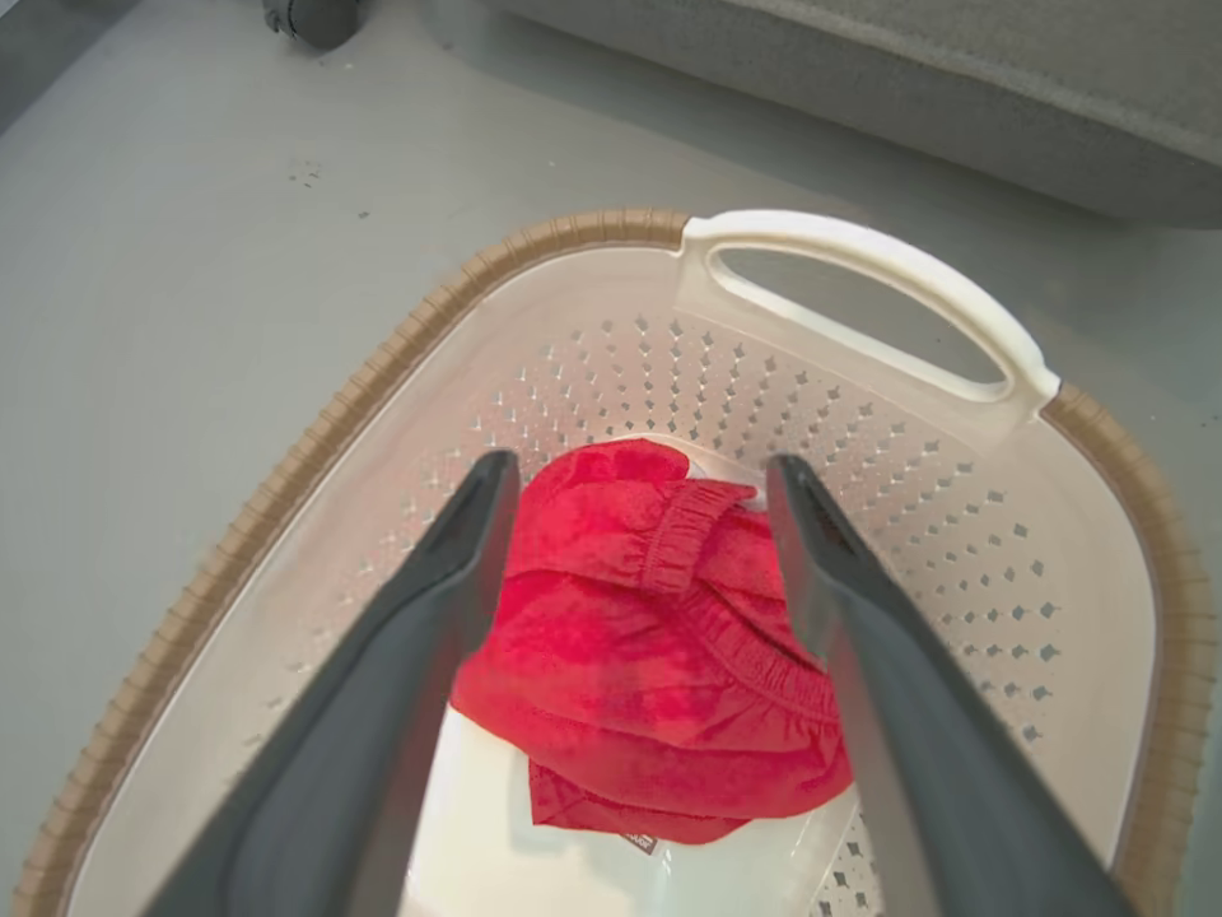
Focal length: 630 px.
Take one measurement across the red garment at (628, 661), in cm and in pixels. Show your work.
True size ~ 16.7 cm
Opposite edges: (551, 462), (699, 842)
Size in the image = sqrt((699 - 551)**2 + (842 - 462)**2) = 408 px
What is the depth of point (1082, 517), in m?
0.18
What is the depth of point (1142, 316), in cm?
34.8
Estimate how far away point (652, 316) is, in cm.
21.8
